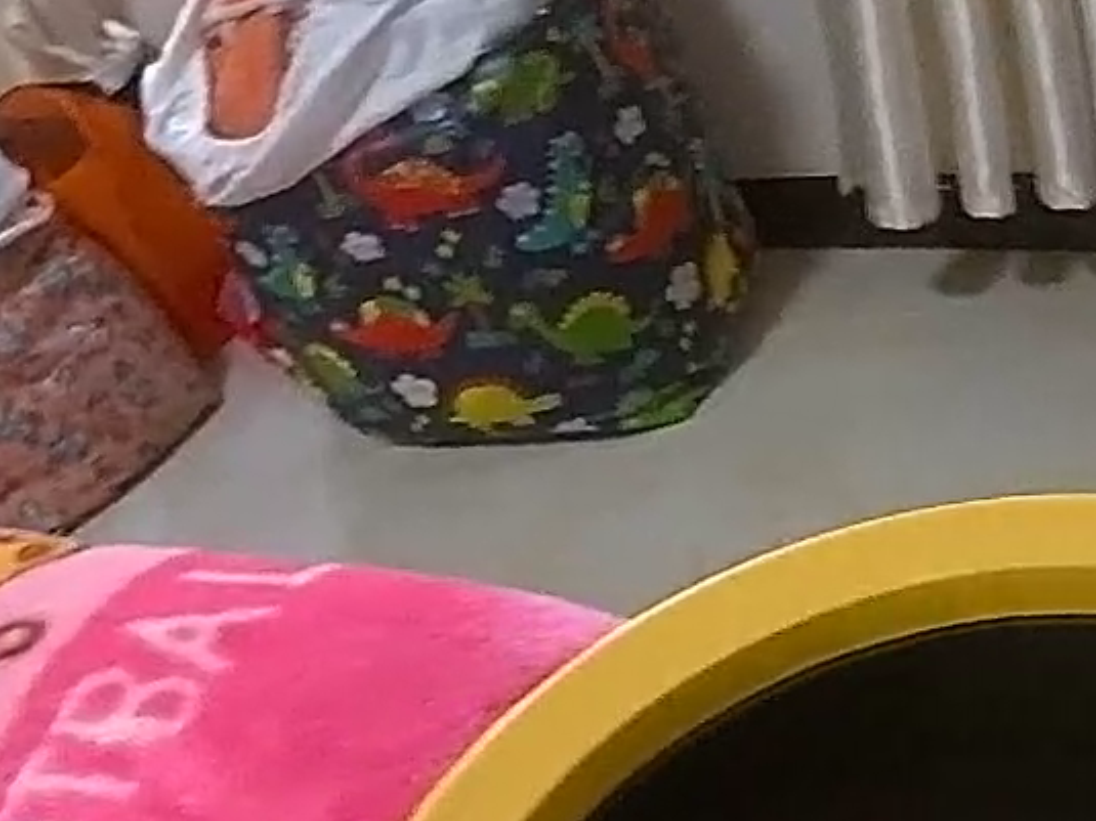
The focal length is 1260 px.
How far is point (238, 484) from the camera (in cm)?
146.1
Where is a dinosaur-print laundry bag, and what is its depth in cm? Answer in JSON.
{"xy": [531, 258], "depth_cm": 114.4}
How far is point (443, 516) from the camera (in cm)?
128.0
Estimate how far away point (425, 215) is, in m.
1.121
